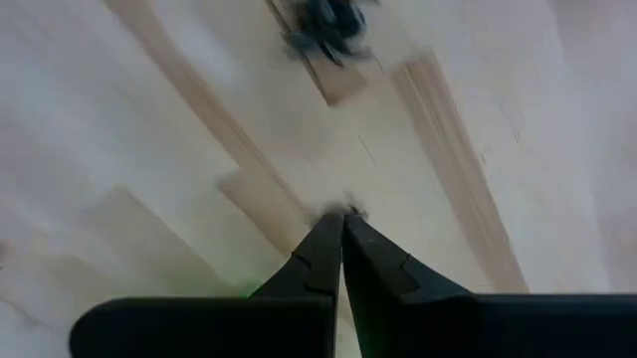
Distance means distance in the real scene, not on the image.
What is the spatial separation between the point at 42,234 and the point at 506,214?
209 mm

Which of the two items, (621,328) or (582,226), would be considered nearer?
(621,328)

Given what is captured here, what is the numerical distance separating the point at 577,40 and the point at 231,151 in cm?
13.9

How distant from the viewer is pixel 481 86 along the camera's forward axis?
126 millimetres

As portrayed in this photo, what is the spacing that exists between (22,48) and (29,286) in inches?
4.27

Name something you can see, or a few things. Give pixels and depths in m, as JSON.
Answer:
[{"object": "blurred black spider", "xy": [328, 25], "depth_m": 0.108}]

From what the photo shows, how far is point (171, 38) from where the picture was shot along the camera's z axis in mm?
108

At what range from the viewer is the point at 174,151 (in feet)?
0.413

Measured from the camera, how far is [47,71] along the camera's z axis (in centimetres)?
10.9

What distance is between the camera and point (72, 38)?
0.346 ft

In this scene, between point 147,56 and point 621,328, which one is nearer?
point 621,328

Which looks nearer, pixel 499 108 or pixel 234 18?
pixel 234 18

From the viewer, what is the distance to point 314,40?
0.111 meters

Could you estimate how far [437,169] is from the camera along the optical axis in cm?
14.0

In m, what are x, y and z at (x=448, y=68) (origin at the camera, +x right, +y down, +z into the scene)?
(0.050, -0.041, 0.121)

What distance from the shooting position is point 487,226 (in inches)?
6.18

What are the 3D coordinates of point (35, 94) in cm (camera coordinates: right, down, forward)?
(-9.8, -2.9, 11.2)

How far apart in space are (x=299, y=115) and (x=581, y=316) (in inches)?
4.07
